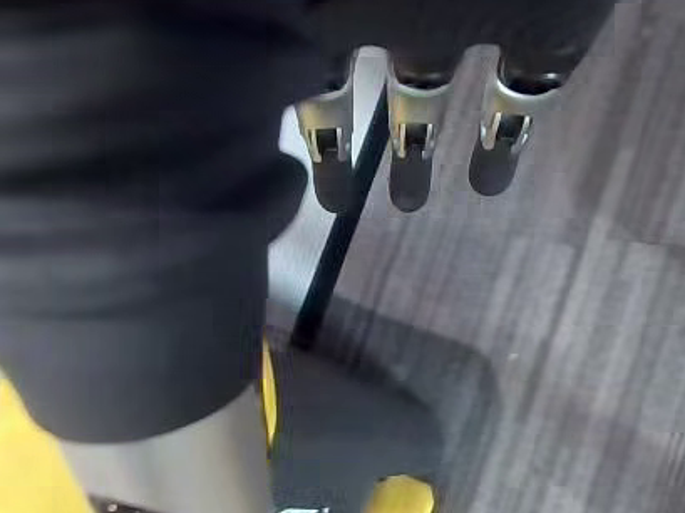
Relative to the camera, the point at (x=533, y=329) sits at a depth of 27.1 in.
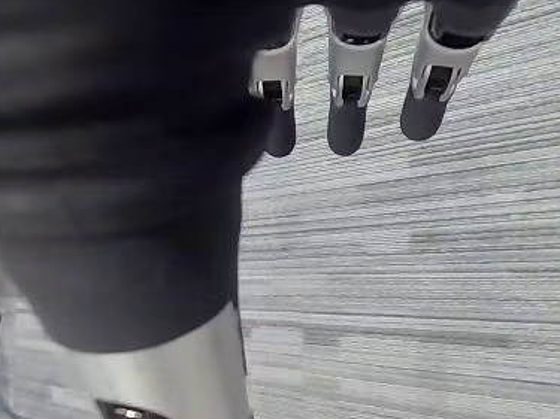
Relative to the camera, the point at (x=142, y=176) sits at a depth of 2.2 in.
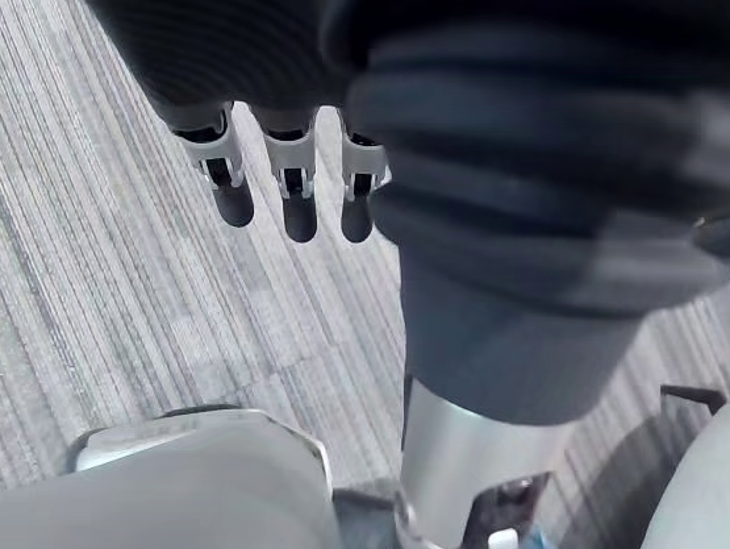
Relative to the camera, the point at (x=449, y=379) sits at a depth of 2.5 in.
